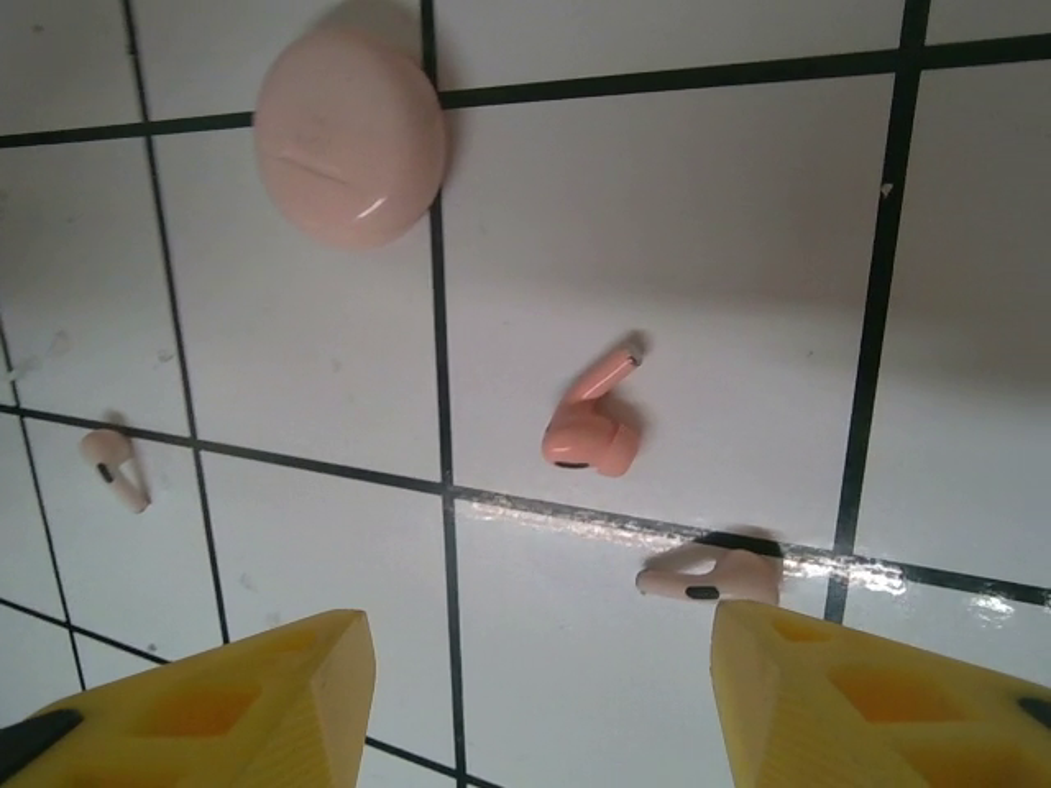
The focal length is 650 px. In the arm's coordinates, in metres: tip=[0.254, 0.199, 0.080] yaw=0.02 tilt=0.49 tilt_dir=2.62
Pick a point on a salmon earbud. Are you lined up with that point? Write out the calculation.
Salmon earbud: at (592, 427)
Going straight down, the gripper lands at: (659, 485)
Gap right in the image ~ -0.013 m
Gap up in the image ~ 0.016 m
Image right, in the arm's axes = (cos(yaw), sin(yaw)) = (cos(0.02), sin(0.02)) = (1.000, 0.020)
Image up, in the arm's axes = (-sin(yaw), cos(yaw)) = (-0.020, 1.000)
Move = gap right * image right + gap up * image up = -0.013 * (1.000, 0.020) + 0.016 * (-0.020, 1.000) = (-0.013, 0.016) m
New position = tip + move = (0.254, 0.199) + (-0.013, 0.016) = (0.241, 0.215) m
Distance to move = sqrt((-0.013)**2 + 0.016**2) = 0.021 m
Lined up (within 0.02 m)? 0.021 >= 0.02, so no
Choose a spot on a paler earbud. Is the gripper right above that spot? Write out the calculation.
Paler earbud: at (706, 575)
Going straight down, the gripper lands at: (659, 485)
Gap right in the image ~ 0.014 m
Gap up in the image ~ -0.018 m
Image right, in the arm's axes = (cos(yaw), sin(yaw)) = (cos(0.02), sin(0.02)) = (1.000, 0.020)
Image up, in the arm's axes = (-sin(yaw), cos(yaw)) = (-0.020, 1.000)
Move = gap right * image right + gap up * image up = 0.014 * (1.000, 0.020) + (-0.018) * (-0.020, 1.000) = (0.014, -0.018) m
New position = tip + move = (0.254, 0.199) + (0.014, -0.018) = (0.268, 0.181) m
Distance to move = sqrt(0.014**2 + (-0.018)**2) = 0.023 m
Lined up (within 0.02 m)? 0.023 >= 0.02, so no
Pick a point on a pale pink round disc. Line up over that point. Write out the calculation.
Pale pink round disc: at (348, 135)
Going straight down, the gripper lands at: (659, 485)
Gap right in the image ~ -0.064 m
Gap up in the image ~ 0.081 m
Image right, in the arm's axes = (cos(yaw), sin(yaw)) = (cos(0.02), sin(0.02)) = (1.000, 0.020)
Image up, in the arm's axes = (-sin(yaw), cos(yaw)) = (-0.020, 1.000)
Move = gap right * image right + gap up * image up = -0.064 * (1.000, 0.020) + 0.081 * (-0.020, 1.000) = (-0.066, 0.080) m
New position = tip + move = (0.254, 0.199) + (-0.066, 0.080) = (0.188, 0.279) m
Distance to move = sqrt((-0.066)**2 + 0.080**2) = 0.104 m
Lined up already (within 0.02 m)? 0.104 >= 0.02, so no
